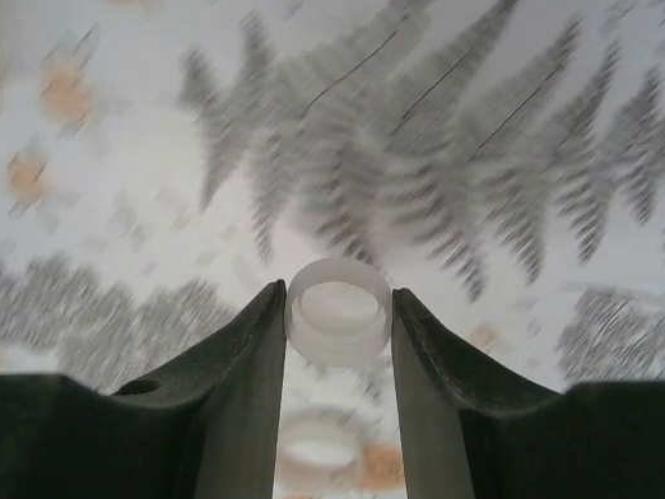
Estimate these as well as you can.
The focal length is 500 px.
camera to the white cap @ <338, 309> longer than camera to the surface at <259, 271>?
no
What distance is there between the surface at <82, 57> and the white cap @ <338, 309> (millimeters)? Use a full sentence.
The estimated distance from the white cap @ <338, 309> to the surface at <82, 57> is 100 mm.
How far apart are the surface at <122, 177> and the surface at <474, 182> in real space, point to point (millimeters)? Reply in plain English.
Straight-line distance, the surface at <122, 177> to the surface at <474, 182>: 108 mm.
How far back from the lens is the surface at <474, 182> (millimeters)? Use a full sentence.
The range from the camera to the surface at <474, 182> is 147 mm.
Estimate depth: the surface at <501, 199>. Report lengths in millimeters. Use a full sentence.
From the viewpoint of this photo, the surface at <501, 199> is 150 mm away.
I need to know if the surface at <259, 336> is closer than 200 mm to the camera.
yes
